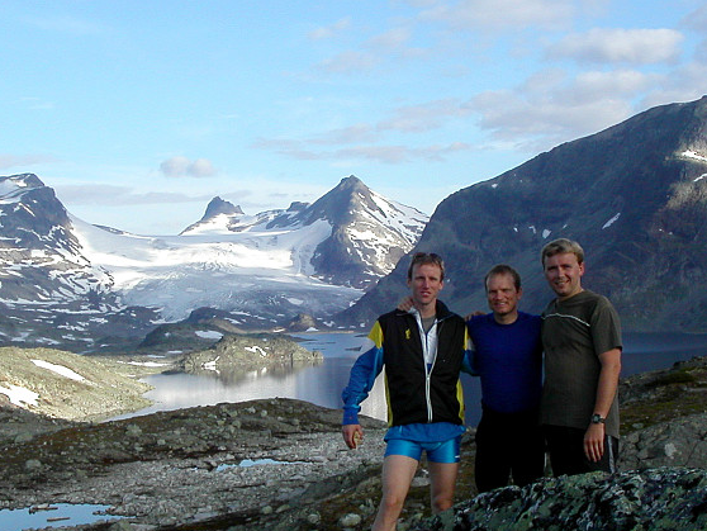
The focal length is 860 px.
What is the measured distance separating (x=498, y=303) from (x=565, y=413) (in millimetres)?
1237

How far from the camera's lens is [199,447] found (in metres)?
43.8

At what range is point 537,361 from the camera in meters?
8.28

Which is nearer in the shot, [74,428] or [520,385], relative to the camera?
[520,385]

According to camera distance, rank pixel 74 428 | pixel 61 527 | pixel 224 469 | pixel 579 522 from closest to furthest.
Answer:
pixel 579 522 → pixel 61 527 → pixel 224 469 → pixel 74 428

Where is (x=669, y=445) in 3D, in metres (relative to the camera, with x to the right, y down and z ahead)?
(6.25, 3.57, 16.71)

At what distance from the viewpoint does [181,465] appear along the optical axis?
125 feet

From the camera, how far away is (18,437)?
43639 mm

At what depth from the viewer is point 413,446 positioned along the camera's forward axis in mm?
8456

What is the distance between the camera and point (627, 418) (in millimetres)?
23387

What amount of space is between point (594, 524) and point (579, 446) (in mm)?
2791

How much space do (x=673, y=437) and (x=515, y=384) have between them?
33.6 feet

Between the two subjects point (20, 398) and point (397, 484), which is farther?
point (20, 398)

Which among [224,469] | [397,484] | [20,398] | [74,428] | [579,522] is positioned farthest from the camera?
[20,398]

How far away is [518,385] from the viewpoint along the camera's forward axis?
827 cm

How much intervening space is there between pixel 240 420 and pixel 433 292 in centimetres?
4420

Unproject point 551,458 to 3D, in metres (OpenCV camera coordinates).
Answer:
(1.91, 1.86, 8.17)

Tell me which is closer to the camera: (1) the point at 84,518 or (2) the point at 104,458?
(1) the point at 84,518

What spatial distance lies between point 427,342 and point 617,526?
11.7ft

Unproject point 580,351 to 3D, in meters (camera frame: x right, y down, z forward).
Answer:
(2.11, 0.81, 7.90)

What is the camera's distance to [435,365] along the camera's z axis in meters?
8.33

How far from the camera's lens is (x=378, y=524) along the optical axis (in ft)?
26.8

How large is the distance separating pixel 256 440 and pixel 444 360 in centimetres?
3984
